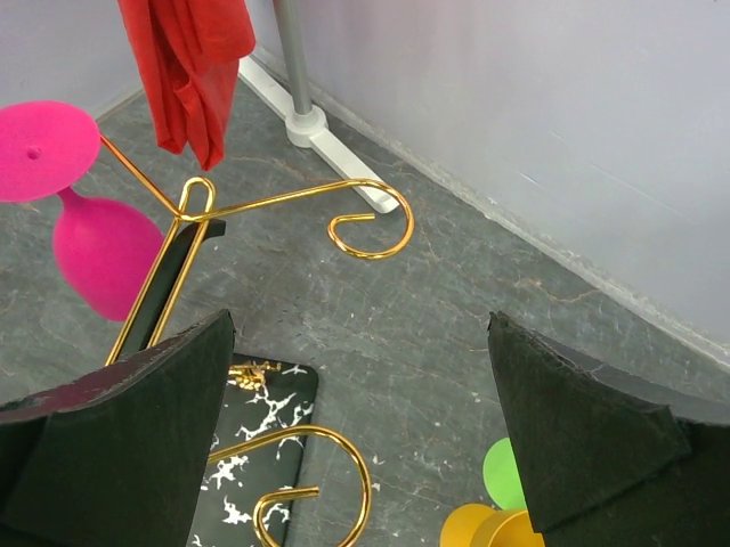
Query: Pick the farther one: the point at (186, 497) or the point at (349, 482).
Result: the point at (349, 482)
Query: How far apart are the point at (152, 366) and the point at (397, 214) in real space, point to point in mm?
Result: 508 millimeters
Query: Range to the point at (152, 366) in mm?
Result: 96 millimeters
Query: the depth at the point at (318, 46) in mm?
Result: 594 millimeters
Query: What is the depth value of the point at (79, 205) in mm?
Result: 300 millimeters
